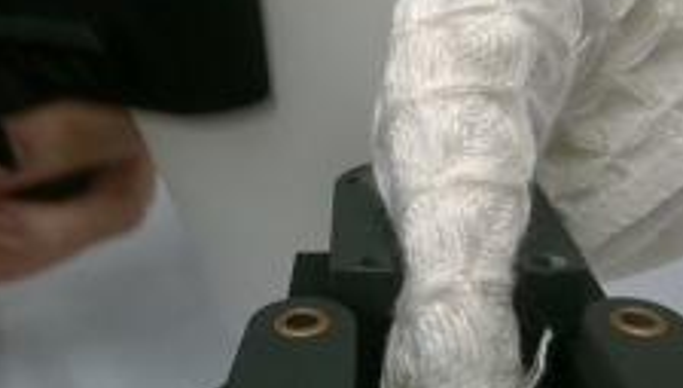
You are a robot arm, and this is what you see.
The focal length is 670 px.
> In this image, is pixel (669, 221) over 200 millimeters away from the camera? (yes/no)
No
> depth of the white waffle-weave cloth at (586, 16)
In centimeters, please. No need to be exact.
9 centimeters
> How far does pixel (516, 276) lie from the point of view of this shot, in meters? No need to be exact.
0.08 meters
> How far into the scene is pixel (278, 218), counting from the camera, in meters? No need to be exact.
0.14 meters
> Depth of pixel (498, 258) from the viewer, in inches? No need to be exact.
3 inches
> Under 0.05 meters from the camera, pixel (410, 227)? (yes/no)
No
